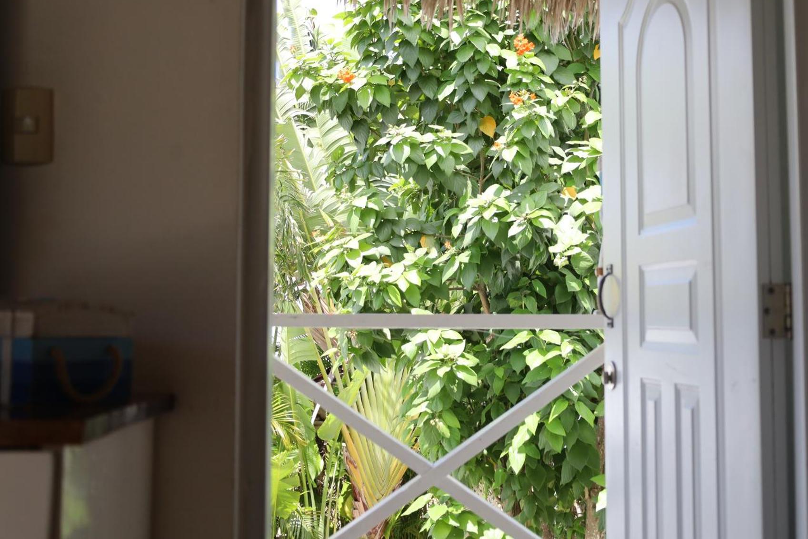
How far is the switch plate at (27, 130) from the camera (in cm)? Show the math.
Edge pixels: (27, 85), (27, 165)
Actual span ≈ 11.3 cm
Apparent span = 165 - 85 = 80 px
Focal length ≈ 860 px
Depth = focal length * actual span / apparent span = 860 * 11.3 / 80 = 121.5 cm
